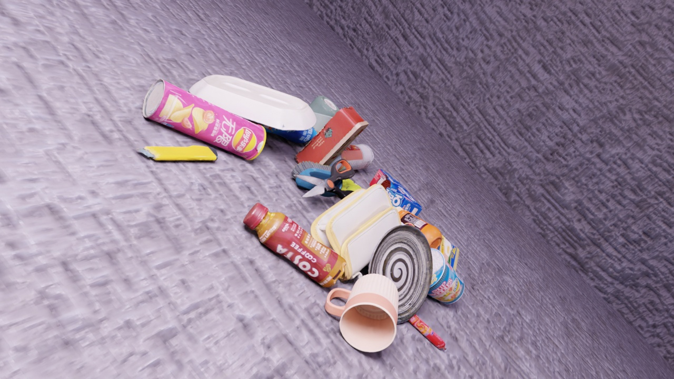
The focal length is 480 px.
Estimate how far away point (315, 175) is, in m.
1.00
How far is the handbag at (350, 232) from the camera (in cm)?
86.9
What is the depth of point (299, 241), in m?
0.74
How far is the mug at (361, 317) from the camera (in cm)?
76.0
